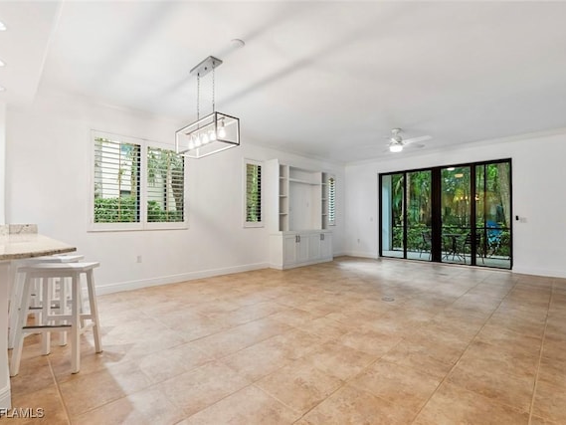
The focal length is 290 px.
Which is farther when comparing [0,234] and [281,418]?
[0,234]

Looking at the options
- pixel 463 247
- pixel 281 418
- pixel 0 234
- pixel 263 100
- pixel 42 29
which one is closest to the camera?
pixel 281 418

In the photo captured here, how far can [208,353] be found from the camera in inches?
98.3

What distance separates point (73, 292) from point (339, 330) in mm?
2356

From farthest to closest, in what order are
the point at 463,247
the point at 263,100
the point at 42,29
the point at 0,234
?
the point at 463,247
the point at 263,100
the point at 0,234
the point at 42,29

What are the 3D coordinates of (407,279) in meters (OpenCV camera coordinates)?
(2.32, 1.24, 5.29)

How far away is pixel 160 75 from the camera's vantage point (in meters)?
3.53

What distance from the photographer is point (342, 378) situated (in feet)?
6.74

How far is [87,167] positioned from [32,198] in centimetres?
76

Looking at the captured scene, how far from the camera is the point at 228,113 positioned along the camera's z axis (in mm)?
4799

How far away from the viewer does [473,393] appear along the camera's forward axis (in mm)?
1845

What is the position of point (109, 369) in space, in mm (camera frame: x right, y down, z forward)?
(-1311, 1196, 2256)

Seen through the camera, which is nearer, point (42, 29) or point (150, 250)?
point (42, 29)

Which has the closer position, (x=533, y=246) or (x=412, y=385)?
(x=412, y=385)

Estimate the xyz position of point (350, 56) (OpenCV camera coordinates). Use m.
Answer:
(0.72, -1.65, 3.04)

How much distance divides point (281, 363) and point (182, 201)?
3798 mm

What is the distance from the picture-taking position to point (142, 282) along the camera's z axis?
4828mm

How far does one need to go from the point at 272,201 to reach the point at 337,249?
3037mm

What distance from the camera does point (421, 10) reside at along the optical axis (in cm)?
235

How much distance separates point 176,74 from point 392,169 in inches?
243

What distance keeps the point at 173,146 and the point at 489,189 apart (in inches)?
262

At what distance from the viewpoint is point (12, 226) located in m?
3.37

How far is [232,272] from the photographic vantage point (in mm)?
6044
